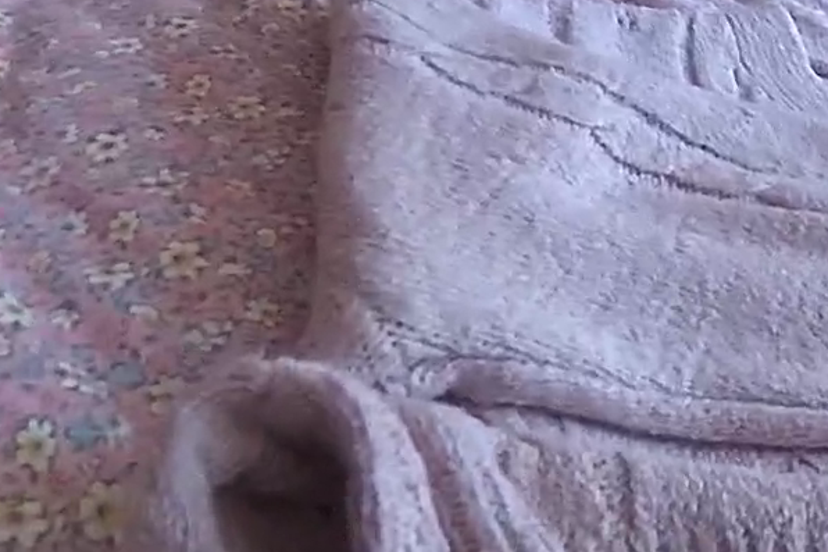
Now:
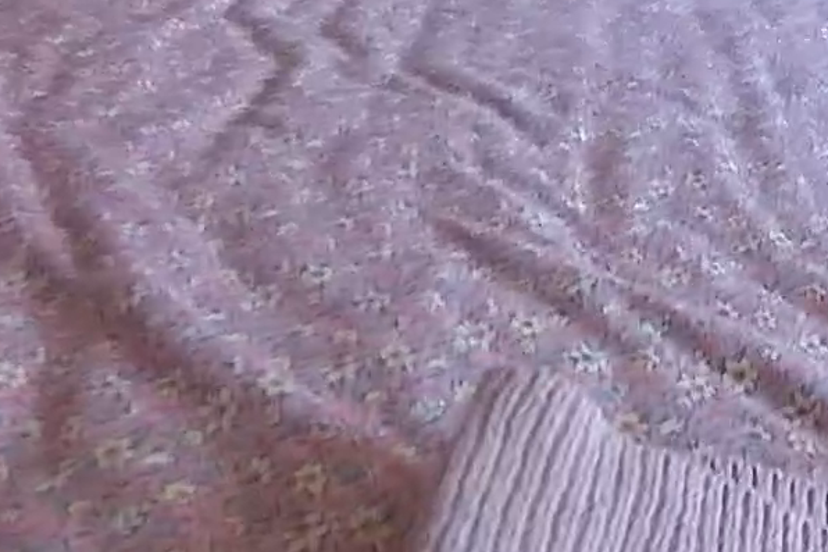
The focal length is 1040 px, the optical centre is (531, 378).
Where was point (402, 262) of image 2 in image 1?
out of view
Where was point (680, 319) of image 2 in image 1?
out of view
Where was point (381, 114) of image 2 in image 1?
out of view
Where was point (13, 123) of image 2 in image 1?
out of view
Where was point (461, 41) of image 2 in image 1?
out of view
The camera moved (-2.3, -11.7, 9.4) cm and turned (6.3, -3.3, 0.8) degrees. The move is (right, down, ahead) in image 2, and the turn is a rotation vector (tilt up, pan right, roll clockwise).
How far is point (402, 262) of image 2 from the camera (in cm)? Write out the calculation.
Match in image 1: out of view, so can't triangulate
Depth ≈ 33.7 cm
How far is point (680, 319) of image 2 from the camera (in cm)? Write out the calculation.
Match in image 1: out of view, so can't triangulate
Depth ≈ 32.9 cm
